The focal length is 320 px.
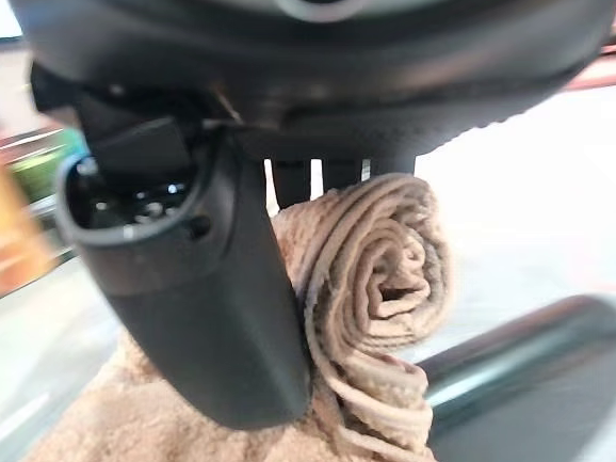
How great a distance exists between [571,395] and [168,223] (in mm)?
182

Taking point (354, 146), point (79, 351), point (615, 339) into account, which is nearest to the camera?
point (354, 146)

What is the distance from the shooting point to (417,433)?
8.7cm

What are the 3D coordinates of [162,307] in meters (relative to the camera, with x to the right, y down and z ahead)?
(-0.027, 0.014, 0.060)

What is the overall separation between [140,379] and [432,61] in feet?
0.424

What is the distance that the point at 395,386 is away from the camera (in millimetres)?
85

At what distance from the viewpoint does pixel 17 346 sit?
28.8cm

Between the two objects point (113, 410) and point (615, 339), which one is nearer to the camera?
point (113, 410)

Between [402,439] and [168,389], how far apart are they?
0.078 metres

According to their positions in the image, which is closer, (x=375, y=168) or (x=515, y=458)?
(x=375, y=168)

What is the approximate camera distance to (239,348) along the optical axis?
0.226ft

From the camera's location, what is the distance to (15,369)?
10.33 inches

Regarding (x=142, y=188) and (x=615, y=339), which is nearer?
(x=142, y=188)

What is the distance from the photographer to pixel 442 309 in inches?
3.38

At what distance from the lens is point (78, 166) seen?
62 mm

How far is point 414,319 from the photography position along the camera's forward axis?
0.085 m

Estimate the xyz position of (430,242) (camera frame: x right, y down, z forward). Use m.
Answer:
(0.034, 0.003, 0.089)

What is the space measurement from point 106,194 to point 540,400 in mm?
182

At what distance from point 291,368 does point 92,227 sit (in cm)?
5.2

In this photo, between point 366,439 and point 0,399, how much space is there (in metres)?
0.304

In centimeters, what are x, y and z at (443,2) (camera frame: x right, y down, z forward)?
(1.8, -3.0, 4.4)

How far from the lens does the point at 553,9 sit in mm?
43

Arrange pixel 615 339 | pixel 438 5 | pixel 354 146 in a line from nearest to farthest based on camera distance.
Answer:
pixel 438 5
pixel 354 146
pixel 615 339
